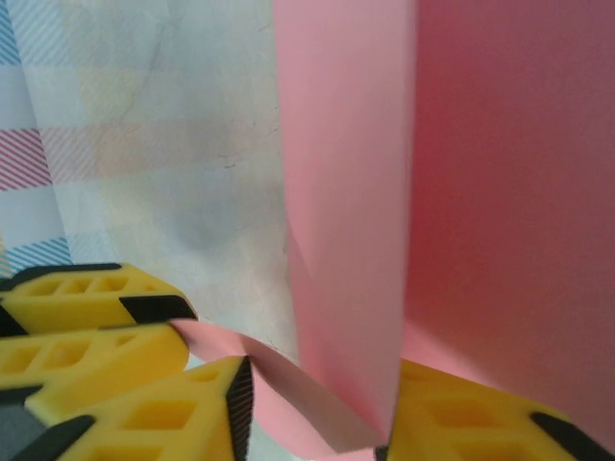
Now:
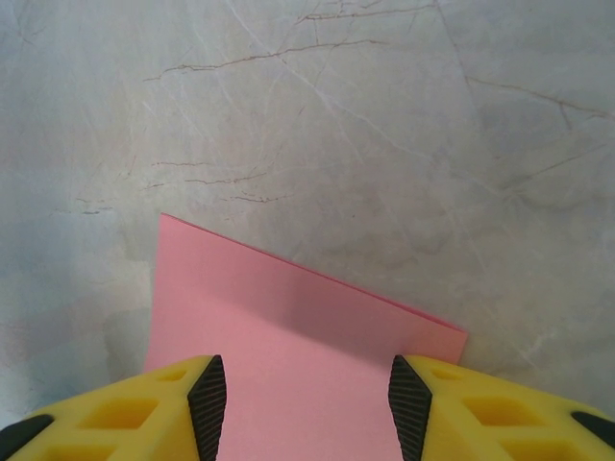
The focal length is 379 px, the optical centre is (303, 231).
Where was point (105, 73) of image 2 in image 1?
[230, 34]
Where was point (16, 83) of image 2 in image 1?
[173, 65]
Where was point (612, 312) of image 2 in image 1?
out of view
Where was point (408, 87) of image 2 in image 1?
out of view
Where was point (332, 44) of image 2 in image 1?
out of view
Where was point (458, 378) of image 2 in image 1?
on the gripper
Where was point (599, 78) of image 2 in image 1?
out of view
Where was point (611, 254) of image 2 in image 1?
out of view
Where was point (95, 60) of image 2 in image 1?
[222, 25]
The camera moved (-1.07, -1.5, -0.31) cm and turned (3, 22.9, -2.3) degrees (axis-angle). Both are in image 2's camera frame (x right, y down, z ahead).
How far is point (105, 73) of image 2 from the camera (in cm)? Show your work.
Match in image 1: (230, 34)
Lens distortion: small
With the camera's turn undone = (230, 34) rotated by (-3, -22.9, 2.3) degrees = (64, 21)
Parallax in y = 21 - 73 = -52 px
Pixels from centre = 21 - 231 = -210 px
Depth = (focal length · move down - pixels from centre · move ahead) / parallax = (379 · (-1.5) - (-210) · (-0.31)) / (-52) = (-568.5 - 65.1) / (-52) = -633.6 / (-52) = 12.2 cm
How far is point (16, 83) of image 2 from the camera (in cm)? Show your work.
Match in image 1: (173, 65)
Lens distortion: small
With the camera's turn undone = (173, 65) rotated by (-3, -22.9, 2.3) degrees = (-20, 39)
Parallax in y = 39 - 83 = -44 px
Pixels from centre = 39 - 231 = -192 px
Depth = (focal length · move down - pixels from centre · move ahead) / parallax = (379 · (-1.5) - (-192) · (-0.31)) / (-44) = (-568.5 - 59.52) / (-44) = -628.02 / (-44) = 14.3 cm
